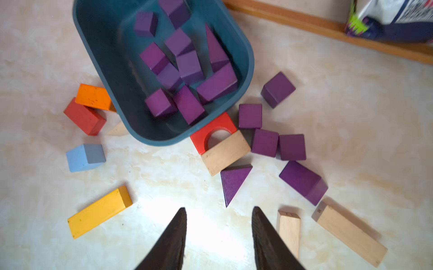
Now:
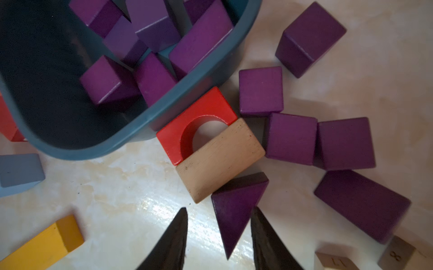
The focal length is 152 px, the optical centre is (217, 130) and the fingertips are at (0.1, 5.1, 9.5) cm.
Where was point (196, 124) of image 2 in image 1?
[212, 131]
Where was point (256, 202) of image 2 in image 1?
[245, 177]
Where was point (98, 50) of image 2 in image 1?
[149, 79]
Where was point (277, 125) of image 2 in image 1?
[258, 135]
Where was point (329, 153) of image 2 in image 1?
[283, 151]
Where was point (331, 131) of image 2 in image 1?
[285, 140]
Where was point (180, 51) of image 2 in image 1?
[204, 87]
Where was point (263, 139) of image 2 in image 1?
[250, 142]
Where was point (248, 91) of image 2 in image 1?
[244, 115]
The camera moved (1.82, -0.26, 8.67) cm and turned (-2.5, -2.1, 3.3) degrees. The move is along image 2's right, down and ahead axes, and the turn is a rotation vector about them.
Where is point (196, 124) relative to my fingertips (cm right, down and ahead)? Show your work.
Same point in image 1: (212, 131)
Lens distortion: small
Corrected for the turn = (212, 131) rotated by (2.5, 2.1, -3.3) degrees = (217, 124)
Shift in x = 217 - 196 = 21 px
Pixels from centre = 217 - 217 = 0 px
Depth = (focal length × move right - pixels from centre × move ahead) / shift = (152 × 1.82 - 0 × 8.67) / 21 = (276.64 - 0) / 21 = 276.64 / 21 = 13.2 cm
Right of the camera = (x - centre x) × depth / focal length = (196 - 217) × 13.2 / 152 = -1.8 cm
Down from the camera = (y - centre y) × depth / focal length = (124 - 130) × 13.2 / 152 = -0.5 cm
Offset = (right, down, depth) - fingertips = (-1.8, -0.5, 13.2) - (0.1, 5.1, 9.5) = (-1.9, -5.6, 3.7) cm
Between the fingers? no
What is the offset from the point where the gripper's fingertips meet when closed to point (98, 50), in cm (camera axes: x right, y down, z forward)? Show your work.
Same point in image 1: (149, 79)
Lens distortion: small
Corrected for the turn = (149, 79) rotated by (2.5, 2.1, -3.3) degrees = (152, 76)
Shift in x = 152 - 98 = 54 px
Pixels from centre = 152 - 217 = -65 px
Depth = (focal length × move right - pixels from centre × move ahead) / shift = (152 × 1.82 - (-65) × 8.67) / 54 = (276.64 - (-563.55)) / 54 = 840.19 / 54 = 15.6 cm
Right of the camera ≈ -12.3 cm
Down from the camera ≈ -7.7 cm
Offset = (right, down, depth) - fingertips = (-12.3, -7.7, 15.6) - (0.1, 5.1, 9.5) = (-12.4, -12.8, 6.1) cm
Between the fingers? no
